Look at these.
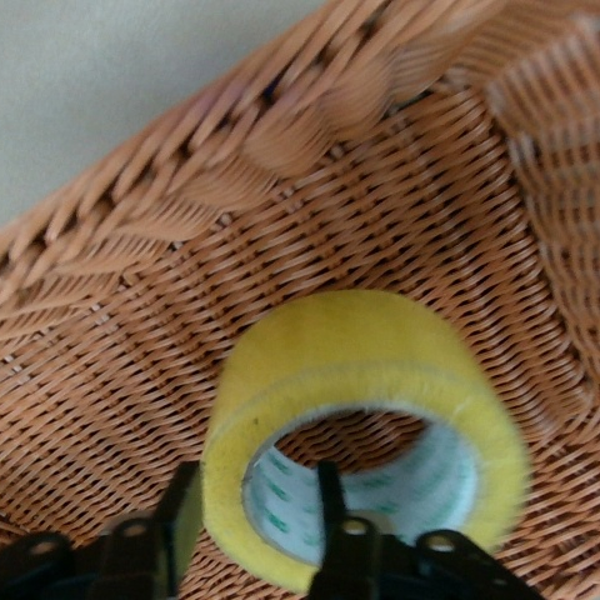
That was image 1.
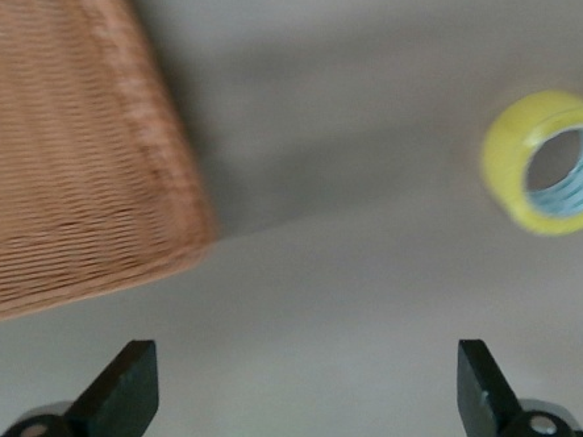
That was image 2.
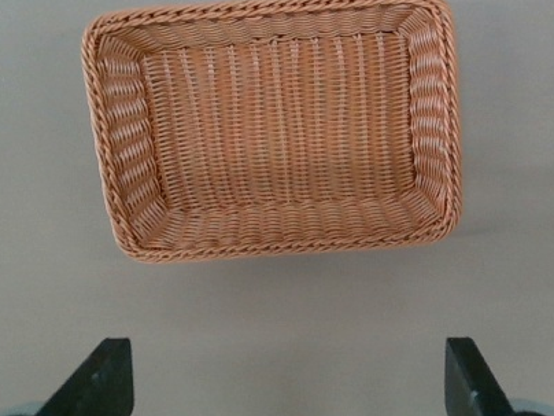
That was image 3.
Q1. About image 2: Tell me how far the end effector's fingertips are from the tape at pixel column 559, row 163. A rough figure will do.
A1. Roughly 35 centimeters.

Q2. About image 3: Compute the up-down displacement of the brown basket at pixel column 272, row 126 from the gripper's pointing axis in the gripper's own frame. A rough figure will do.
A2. Up by 5 centimeters.

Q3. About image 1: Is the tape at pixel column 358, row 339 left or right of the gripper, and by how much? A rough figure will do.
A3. Right by 3 centimeters.

